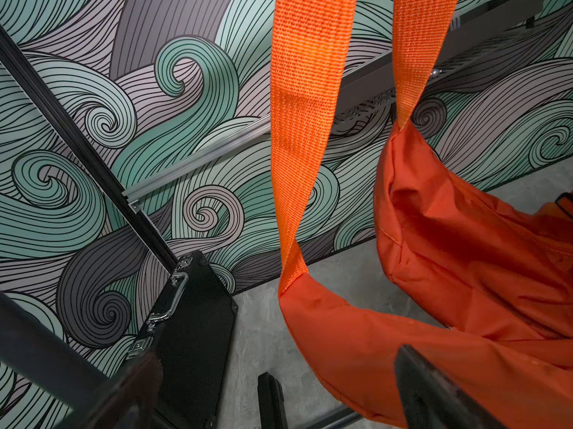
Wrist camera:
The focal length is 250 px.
Query: To get my fingers lined up with the orange strap at pixel [313, 23], which way and how far do I move sideways?
Result: Right 17 mm
Query: what's the forward distance to the orange strap at pixel [313, 23] from the fingertips along the tool axis
Result: Approximately 74 mm
Query: Wrist camera view: which way, up or down, to aim the gripper at the orange strap at pixel [313, 23]?
Result: Up
